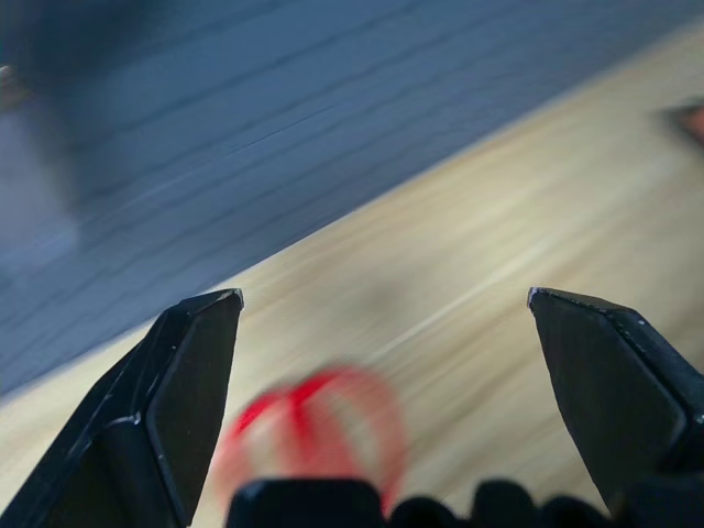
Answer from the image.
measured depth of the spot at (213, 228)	23.3 centimeters
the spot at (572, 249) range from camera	28.7 centimeters
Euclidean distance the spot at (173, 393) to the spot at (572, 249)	28.3 centimeters
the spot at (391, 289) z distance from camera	27.7 centimeters
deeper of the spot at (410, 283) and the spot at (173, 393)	The spot at (410, 283)
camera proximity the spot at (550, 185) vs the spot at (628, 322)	The spot at (628, 322)
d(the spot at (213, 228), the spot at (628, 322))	20.2 centimeters
